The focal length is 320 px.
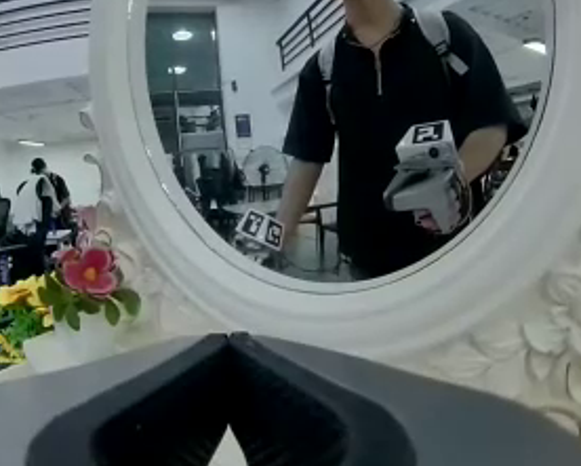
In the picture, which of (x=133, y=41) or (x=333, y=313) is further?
(x=133, y=41)

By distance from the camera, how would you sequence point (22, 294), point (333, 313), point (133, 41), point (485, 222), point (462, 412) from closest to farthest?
point (462, 412), point (485, 222), point (333, 313), point (133, 41), point (22, 294)

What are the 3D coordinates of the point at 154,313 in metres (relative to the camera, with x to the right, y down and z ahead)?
(-0.165, 0.104, 0.375)

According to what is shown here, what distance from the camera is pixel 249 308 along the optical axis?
30.1cm

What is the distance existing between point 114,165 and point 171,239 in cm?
12.4

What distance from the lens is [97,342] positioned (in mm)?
334

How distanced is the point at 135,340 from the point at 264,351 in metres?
0.338

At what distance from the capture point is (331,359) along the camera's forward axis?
0.097m

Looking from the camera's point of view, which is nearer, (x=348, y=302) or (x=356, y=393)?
(x=356, y=393)

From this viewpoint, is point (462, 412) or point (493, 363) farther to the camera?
point (493, 363)

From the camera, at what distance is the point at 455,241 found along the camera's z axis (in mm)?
256

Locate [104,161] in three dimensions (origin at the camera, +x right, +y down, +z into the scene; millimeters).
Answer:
(-236, -87, 353)

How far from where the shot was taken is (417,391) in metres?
0.076

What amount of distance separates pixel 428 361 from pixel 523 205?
5.33 inches

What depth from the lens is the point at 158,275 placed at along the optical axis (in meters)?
0.353

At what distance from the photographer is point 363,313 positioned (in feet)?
0.861

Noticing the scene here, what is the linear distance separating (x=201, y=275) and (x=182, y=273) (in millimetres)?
26

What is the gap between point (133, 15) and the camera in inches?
12.99

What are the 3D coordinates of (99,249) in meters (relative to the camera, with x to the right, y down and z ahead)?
(-0.214, 0.025, 0.324)

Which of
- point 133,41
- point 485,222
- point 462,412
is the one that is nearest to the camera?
point 462,412

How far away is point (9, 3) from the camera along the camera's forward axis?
2.333m

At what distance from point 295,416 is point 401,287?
199 mm

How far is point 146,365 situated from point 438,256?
0.235m
